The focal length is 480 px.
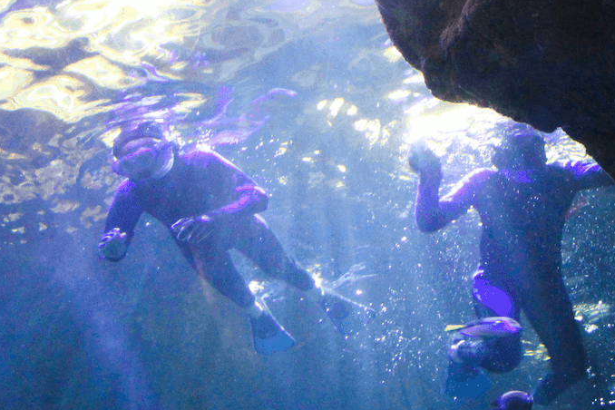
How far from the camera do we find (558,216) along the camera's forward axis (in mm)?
7305

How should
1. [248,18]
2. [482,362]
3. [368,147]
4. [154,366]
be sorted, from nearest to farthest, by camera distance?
1. [482,362]
2. [248,18]
3. [154,366]
4. [368,147]

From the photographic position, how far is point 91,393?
37.8 ft

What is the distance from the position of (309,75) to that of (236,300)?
5973mm

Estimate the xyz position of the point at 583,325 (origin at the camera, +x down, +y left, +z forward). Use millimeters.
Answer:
(3668, -8199, 15439)

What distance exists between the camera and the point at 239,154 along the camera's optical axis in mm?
13732

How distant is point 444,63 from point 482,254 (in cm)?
542

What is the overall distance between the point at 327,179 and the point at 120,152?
8701mm

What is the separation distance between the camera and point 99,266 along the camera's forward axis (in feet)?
37.3

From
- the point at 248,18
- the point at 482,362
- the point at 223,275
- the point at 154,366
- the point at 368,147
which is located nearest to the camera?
the point at 482,362

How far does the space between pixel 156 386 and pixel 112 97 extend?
23.5 ft

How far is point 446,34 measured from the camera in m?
2.60

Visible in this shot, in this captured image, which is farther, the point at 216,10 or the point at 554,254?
the point at 216,10

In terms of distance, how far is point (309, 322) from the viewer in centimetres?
1434

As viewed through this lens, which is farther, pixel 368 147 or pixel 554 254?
pixel 368 147

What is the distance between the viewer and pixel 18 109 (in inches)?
354

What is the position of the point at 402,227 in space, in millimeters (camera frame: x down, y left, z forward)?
(864, -3409, 18434)

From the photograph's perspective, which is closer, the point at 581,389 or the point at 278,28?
the point at 278,28

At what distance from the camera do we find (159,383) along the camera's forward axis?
11.7 metres

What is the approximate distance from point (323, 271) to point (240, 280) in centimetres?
1124

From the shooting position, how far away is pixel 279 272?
28.2ft

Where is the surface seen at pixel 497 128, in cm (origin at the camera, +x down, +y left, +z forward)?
(-208, -513, 1414)

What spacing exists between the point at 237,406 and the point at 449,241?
10.2m
